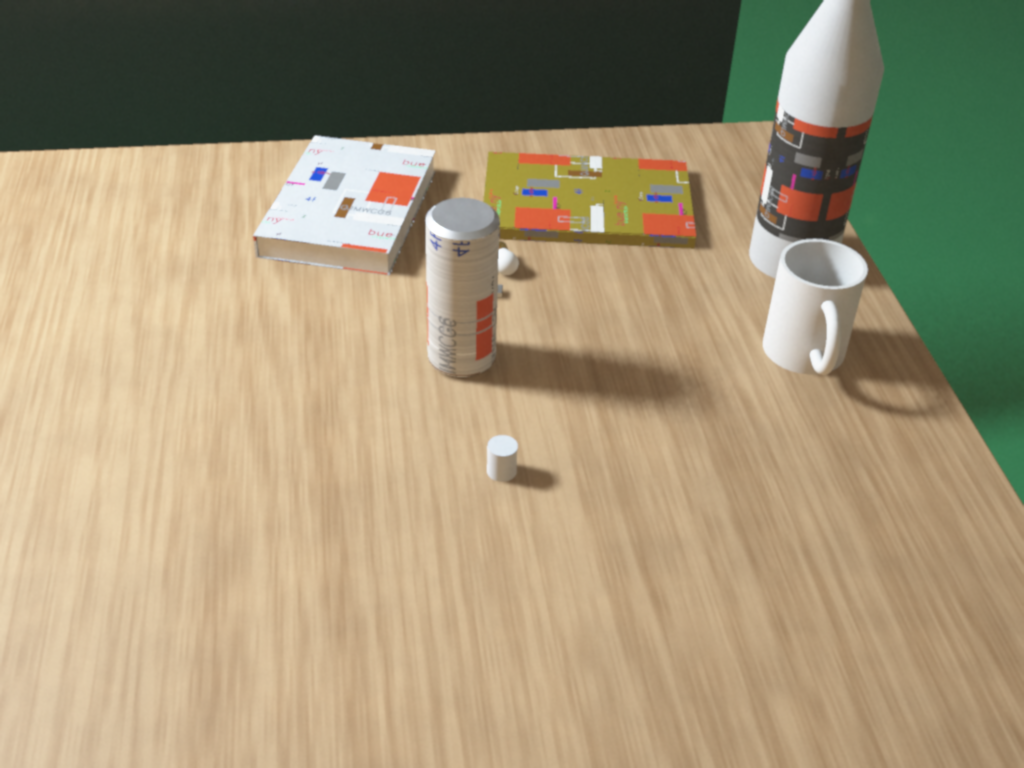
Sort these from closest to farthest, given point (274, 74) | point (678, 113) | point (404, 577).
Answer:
point (404, 577) → point (274, 74) → point (678, 113)

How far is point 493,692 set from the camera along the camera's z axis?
29.32 inches

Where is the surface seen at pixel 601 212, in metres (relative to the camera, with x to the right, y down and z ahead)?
(0.081, -0.154, 1.124)

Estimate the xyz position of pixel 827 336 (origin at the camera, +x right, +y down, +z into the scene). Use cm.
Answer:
(23.2, -3.5, 91.9)

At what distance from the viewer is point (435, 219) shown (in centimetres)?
88.7

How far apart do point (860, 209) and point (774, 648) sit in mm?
1965

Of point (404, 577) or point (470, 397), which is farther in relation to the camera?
point (470, 397)

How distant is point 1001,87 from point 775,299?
2371 millimetres

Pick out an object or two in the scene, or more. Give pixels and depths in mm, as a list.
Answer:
- mug [814, 308]: 939 mm
- book [591, 199]: 1139 mm

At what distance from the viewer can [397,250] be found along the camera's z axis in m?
1.085

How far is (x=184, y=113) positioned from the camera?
1439 mm

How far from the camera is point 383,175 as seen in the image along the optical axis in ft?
3.738

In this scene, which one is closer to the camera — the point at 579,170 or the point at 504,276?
the point at 504,276

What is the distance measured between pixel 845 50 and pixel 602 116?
1.951ft

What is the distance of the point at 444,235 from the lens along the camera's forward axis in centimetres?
87.8

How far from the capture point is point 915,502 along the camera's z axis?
87.7 cm

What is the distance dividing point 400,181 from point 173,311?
24.4 cm

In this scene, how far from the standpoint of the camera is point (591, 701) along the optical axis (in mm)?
742
